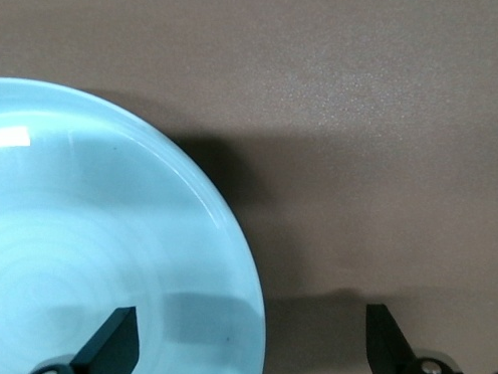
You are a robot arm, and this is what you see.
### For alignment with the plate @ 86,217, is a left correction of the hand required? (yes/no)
Yes.

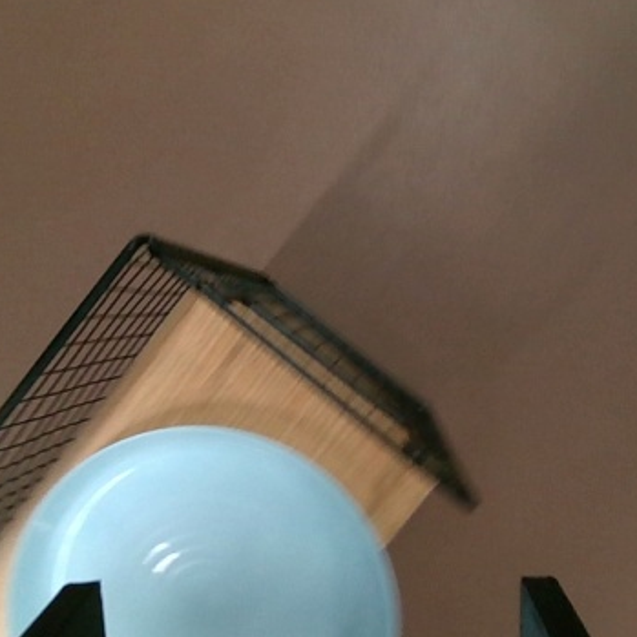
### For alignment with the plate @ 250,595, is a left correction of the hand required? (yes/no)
Yes.

